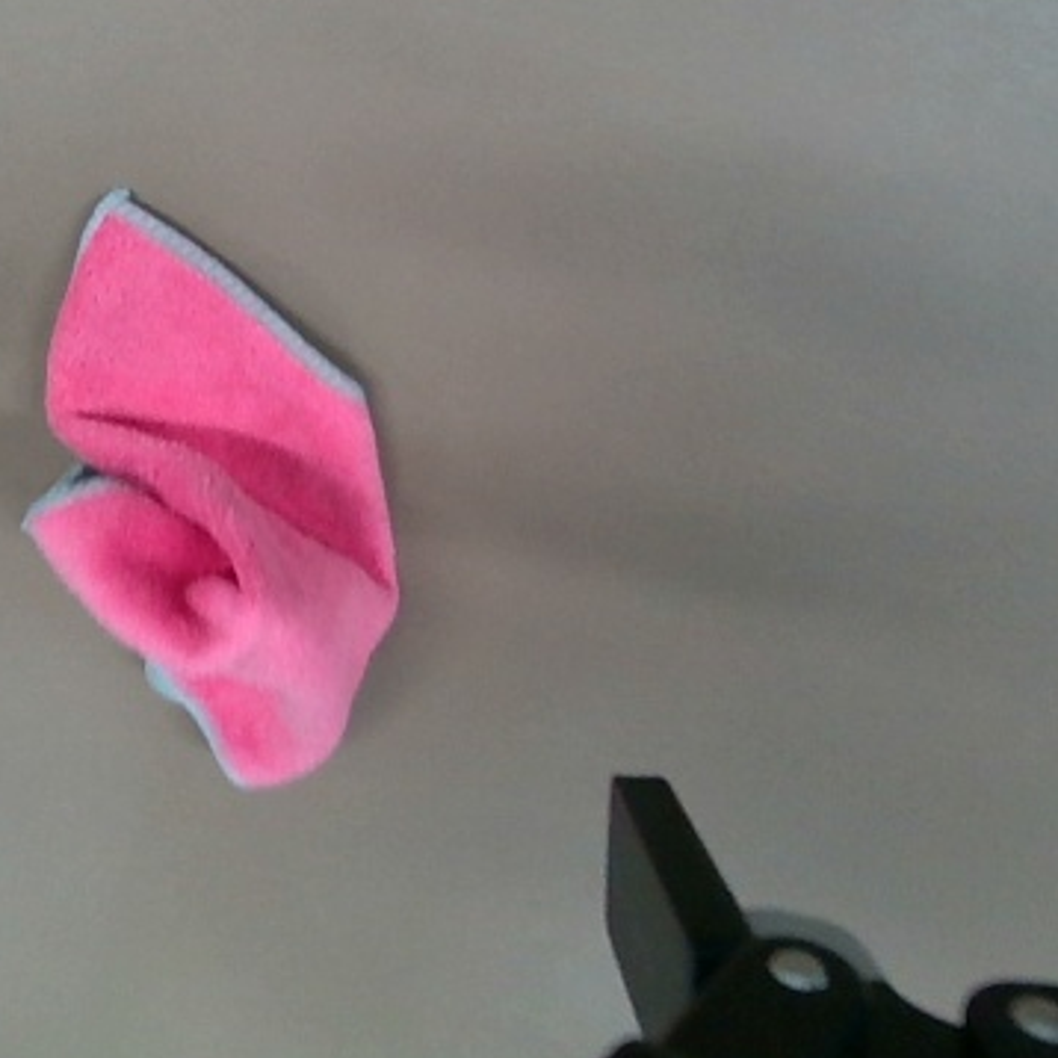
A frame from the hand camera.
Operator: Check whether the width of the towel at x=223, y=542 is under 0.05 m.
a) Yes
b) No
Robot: b
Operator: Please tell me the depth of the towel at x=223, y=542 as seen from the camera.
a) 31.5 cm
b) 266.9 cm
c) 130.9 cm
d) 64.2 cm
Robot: a
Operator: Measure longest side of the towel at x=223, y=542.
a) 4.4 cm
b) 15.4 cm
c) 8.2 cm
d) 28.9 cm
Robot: b
